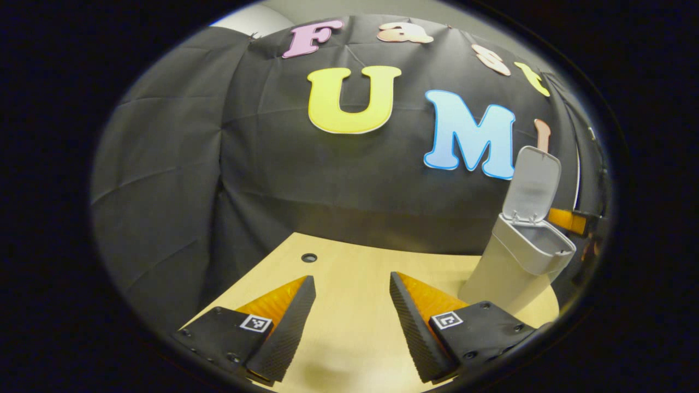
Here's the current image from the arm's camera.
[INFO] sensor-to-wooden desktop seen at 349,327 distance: 0.333 m
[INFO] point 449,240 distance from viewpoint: 0.583 m
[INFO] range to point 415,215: 0.591 m
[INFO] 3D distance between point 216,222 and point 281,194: 0.492 m
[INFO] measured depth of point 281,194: 0.726 m
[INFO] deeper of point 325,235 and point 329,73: Point 325,235
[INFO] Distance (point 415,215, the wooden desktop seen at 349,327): 0.461 m
